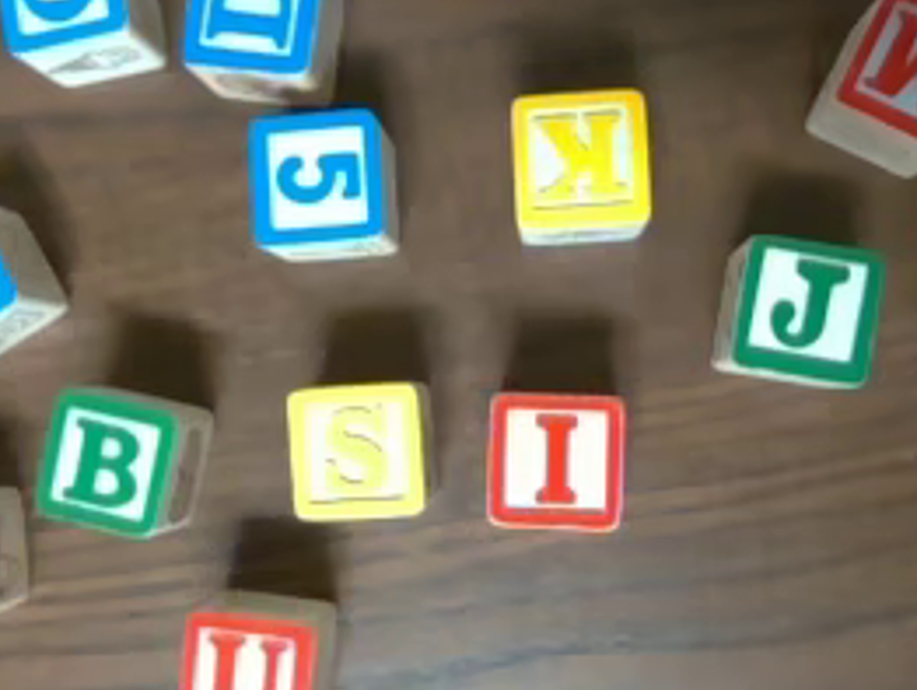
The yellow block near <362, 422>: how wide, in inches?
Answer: 1.2 in
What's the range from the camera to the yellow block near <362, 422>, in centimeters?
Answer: 26.0 cm
